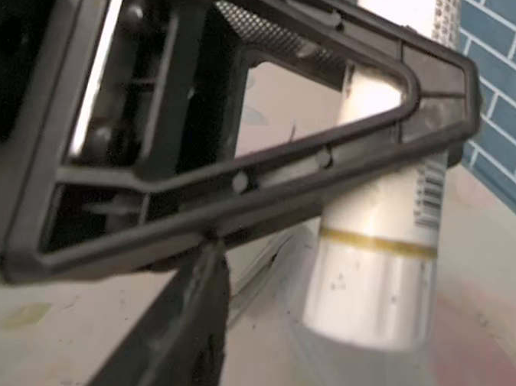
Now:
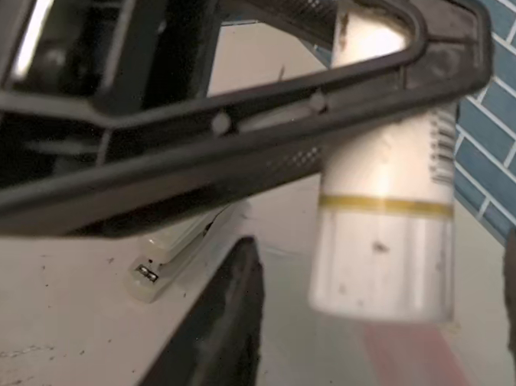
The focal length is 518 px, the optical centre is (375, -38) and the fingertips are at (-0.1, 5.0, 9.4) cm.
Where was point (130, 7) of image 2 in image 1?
[163, 83]
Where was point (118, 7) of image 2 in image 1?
[153, 82]
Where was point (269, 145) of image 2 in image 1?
[282, 198]
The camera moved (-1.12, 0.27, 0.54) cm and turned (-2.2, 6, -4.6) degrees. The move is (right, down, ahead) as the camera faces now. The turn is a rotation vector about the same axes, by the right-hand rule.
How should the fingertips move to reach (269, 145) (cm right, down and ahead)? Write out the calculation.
In image 1: (282, 198)
Lens distortion: small
Without the rotation = (282, 198) rotated by (2.2, -6, 4.6) degrees = (209, 170)
Disparity in x = 209 - 269 = -60 px
Pixels from centre = 209 - 375 = -166 px
Depth = (focal length × move right - pixels from centre × move ahead) / disparity = (518 × (-1.12) - (-166) × 0.54) / (-60) = (-580.16 - (-89.64)) / (-60) = -490.52 / (-60) = 8.2 cm
Right of the camera ≈ -1.7 cm
Down from the camera ≈ 2.7 cm
Offset = (right, down, depth) - fingertips = (-1.7, 2.7, 8.2) - (-0.1, 5.0, 9.4) = (-1.6, -2.3, -1.2) cm
If I closed now, would that point be between the fingertips? no
